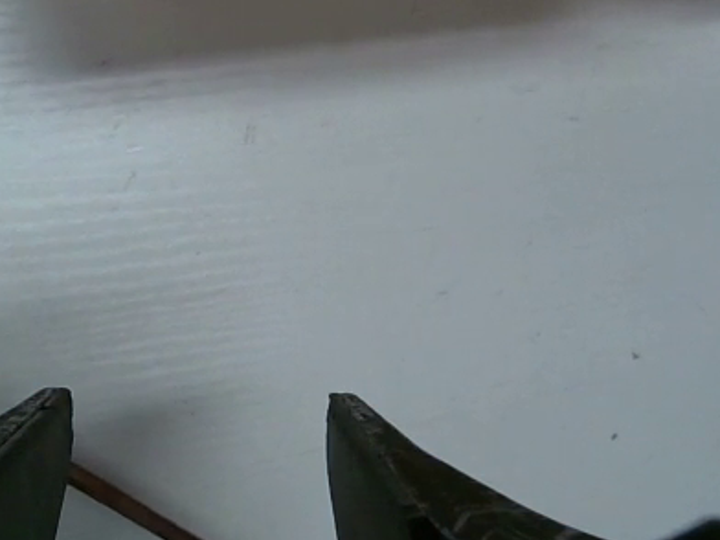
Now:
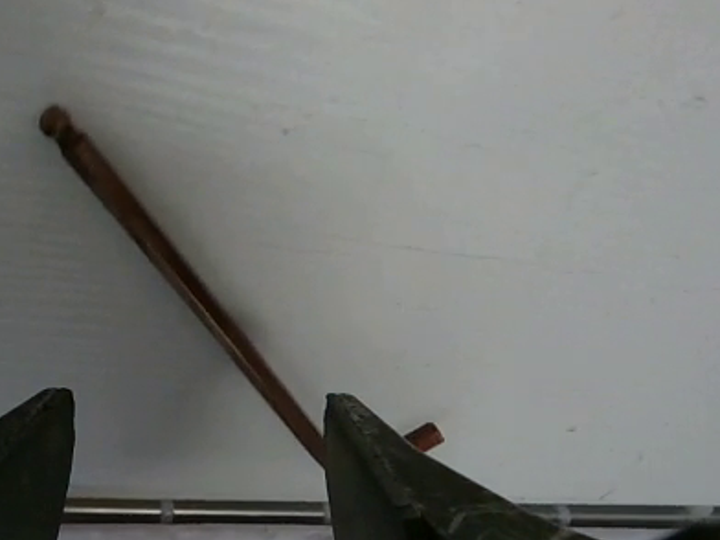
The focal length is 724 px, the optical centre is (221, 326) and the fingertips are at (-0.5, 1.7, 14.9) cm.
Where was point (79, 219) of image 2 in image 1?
[85, 514]
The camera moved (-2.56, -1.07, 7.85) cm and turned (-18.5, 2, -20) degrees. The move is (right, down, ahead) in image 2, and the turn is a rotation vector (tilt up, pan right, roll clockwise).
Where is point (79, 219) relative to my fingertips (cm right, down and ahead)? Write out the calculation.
Match in image 1: (85, 514)
Lens distortion: small
Without the rotation = (85, 514) rotated by (18.5, -2, 20) degrees = (47, 220)
Disparity in x = 47 - 79 = -32 px
Pixels from centre = 47 - 221 = -174 px
Depth = (focal length × move right - pixels from centre × move ahead) / disparity = (724 × (-2.56) - (-174) × 7.85) / (-32) = (-1853.44 - (-1365.9)) / (-32) = -487.54 / (-32) = 15.2 cm
Right of the camera = (x - centre x) × depth / focal length = (79 - 221) × 15.2 / 724 = -3.0 cm
Down from the camera = (y - centre y) × depth / focal length = (219 - 326) × 15.2 / 724 = -2.2 cm
From the fingertips = (right, down, depth) - fingertips = (-3.0, -2.2, 15.2) - (-0.5, 1.7, 14.9) = (-2.5, -3.9, 0.3) cm
Is that point where the fingertips would close? no
